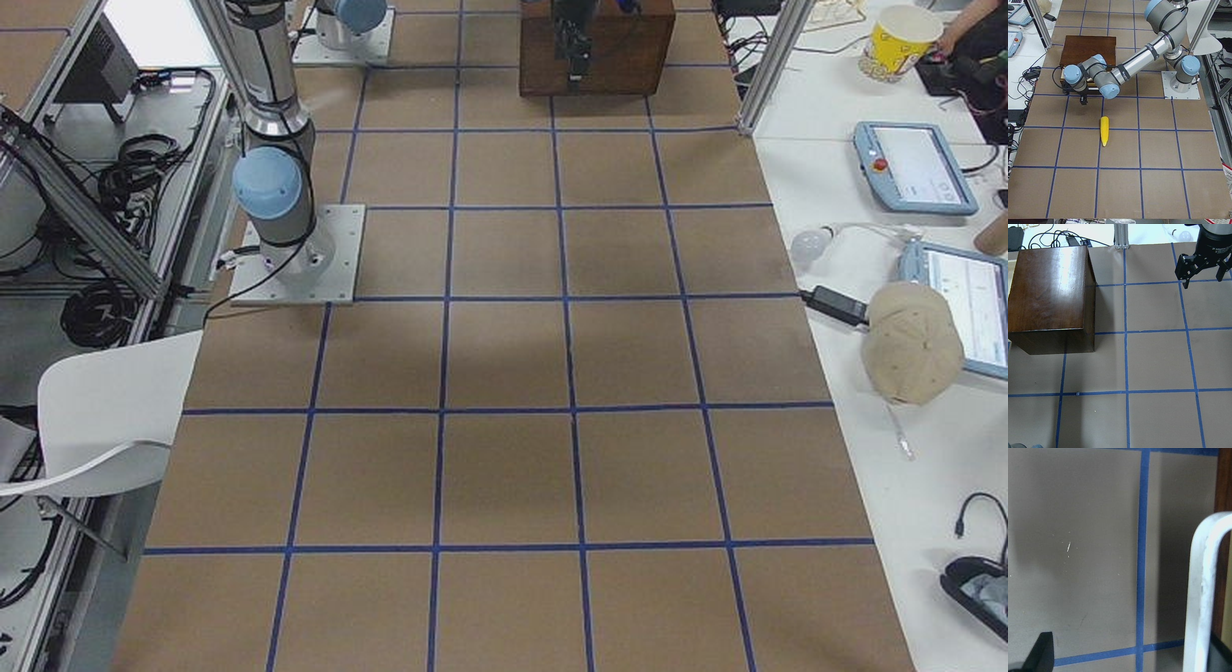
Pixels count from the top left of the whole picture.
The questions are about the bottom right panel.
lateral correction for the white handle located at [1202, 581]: right
